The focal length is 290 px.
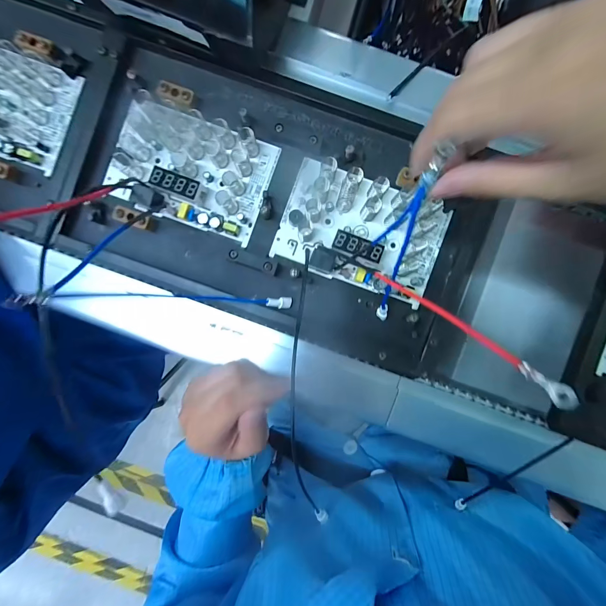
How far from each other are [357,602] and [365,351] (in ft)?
0.511

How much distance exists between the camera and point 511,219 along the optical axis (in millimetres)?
354

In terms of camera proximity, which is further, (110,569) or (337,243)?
(110,569)

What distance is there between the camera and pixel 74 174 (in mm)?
254

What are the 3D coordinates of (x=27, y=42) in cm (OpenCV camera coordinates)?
(-23.1, -21.8, 24.7)

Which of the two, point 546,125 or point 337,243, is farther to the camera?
point 337,243

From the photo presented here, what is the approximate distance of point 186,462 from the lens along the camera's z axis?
255 mm

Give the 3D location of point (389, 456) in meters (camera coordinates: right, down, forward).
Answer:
(0.111, 0.196, 0.378)

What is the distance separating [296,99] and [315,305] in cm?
17.9

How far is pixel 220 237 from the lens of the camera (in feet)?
0.839

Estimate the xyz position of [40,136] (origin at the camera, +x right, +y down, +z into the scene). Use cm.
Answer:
(-23.0, -14.6, 25.8)

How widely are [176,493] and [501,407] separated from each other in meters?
0.293

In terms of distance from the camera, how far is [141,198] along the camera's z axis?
0.249m

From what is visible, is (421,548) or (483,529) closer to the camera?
(421,548)

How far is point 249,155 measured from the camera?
0.254 metres

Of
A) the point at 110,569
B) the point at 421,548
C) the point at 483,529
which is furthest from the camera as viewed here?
the point at 110,569

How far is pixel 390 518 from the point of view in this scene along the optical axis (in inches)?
9.28

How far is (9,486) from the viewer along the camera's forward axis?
360mm

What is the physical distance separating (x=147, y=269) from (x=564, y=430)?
0.384m

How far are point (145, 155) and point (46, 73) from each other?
106mm

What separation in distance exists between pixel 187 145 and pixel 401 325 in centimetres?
24.1

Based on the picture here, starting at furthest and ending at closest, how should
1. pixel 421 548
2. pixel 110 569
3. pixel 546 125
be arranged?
pixel 110 569
pixel 421 548
pixel 546 125

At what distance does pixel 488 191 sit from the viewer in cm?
14.3
